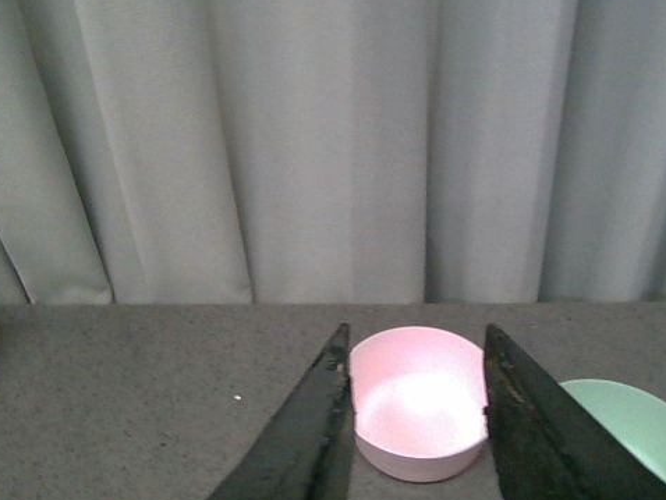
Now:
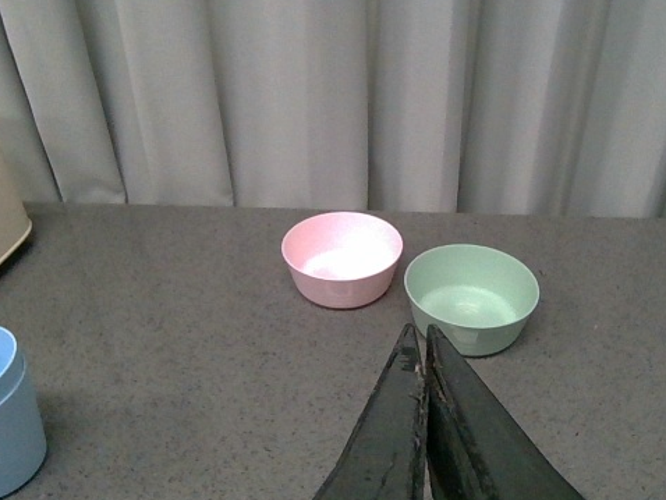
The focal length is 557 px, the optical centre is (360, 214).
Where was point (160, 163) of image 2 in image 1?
[156, 256]
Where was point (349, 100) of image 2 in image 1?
[406, 171]
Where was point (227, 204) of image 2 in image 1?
[245, 300]
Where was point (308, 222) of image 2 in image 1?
[363, 345]
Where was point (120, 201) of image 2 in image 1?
[105, 300]
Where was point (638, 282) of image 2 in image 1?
out of view
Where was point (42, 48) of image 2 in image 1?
out of view
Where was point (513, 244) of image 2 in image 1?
[627, 351]
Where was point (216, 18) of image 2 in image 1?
[227, 69]
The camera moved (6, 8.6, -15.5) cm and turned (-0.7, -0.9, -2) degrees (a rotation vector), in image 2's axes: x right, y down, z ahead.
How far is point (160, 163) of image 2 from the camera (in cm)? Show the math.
Same point in image 1: (156, 256)
Lens distortion: small
With the camera's turn undone = (156, 256) rotated by (0.7, 0.9, 2) degrees = (165, 242)
Parallax in y = 242 - 163 = 79 px
Pixels from centre = 242 - 214 = 28 px
Depth = (focal length × move down - pixels from centre × move ahead) / parallax = (557 × 8.6 - 28 × (-15.5)) / 79 = (4790.2 - (-434)) / 79 = 5224.2 / 79 = 66.1 cm
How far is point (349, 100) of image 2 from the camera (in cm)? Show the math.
Same point in image 1: (406, 171)
Lens distortion: small
With the camera's turn undone = (406, 171) rotated by (0.7, 0.9, 2) degrees = (416, 166)
Parallax in x = 416 - 349 = 67 px
Pixels from centre = 416 - 360 = 56 px
Depth = (focal length × move right - pixels from centre × move ahead) / parallax = (557 × 6 - 56 × (-15.5)) / 67 = (3342 - (-868)) / 67 = 4210 / 67 = 62.8 cm
